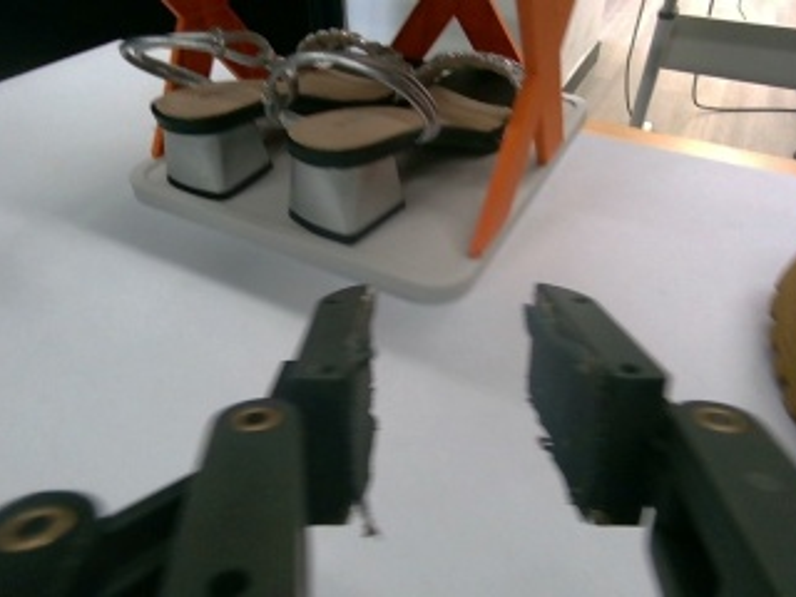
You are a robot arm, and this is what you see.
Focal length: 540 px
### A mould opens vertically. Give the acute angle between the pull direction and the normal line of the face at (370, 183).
86 deg

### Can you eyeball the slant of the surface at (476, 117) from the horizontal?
8 deg

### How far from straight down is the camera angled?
47 deg

